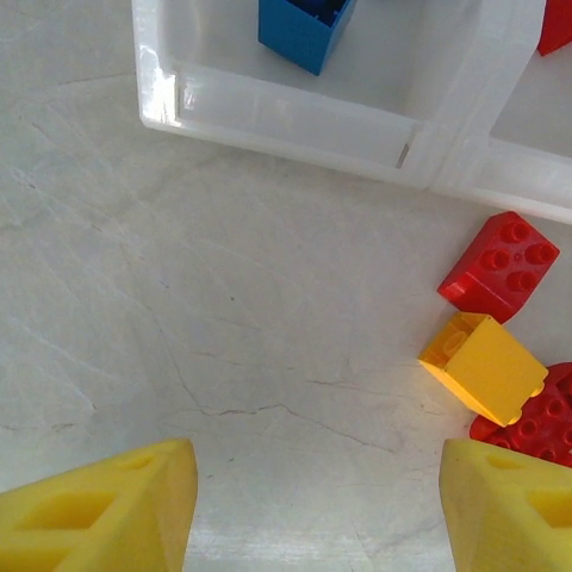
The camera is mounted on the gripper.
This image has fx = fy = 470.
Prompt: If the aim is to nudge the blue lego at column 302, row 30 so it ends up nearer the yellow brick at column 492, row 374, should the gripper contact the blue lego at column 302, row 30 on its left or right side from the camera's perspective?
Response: left

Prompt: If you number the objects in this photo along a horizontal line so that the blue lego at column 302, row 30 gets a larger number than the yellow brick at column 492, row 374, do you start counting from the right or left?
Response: right

